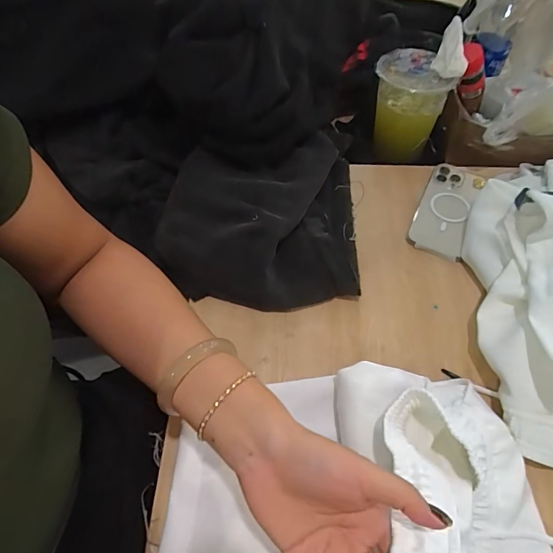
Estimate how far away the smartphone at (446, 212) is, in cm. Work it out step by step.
Edges: (459, 168), (431, 253)
Physical span across the view ≈ 12.2 cm
Apparent span = √((459 − 431)² + (253 − 168)²) = 89 px
Focal length ≈ 400 px
Distance = focal length × physical span / apparent span = 400 × 12.2 / 89 = 54.8 cm
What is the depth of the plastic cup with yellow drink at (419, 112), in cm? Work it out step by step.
Edges: (412, 48), (412, 163)
Physical span across the view ≈ 18.3 cm
Apparent span = 163 − 48 = 115 px
Distance = focal length × physical span / apparent span = 400 × 18.3 / 115 = 63.7 cm
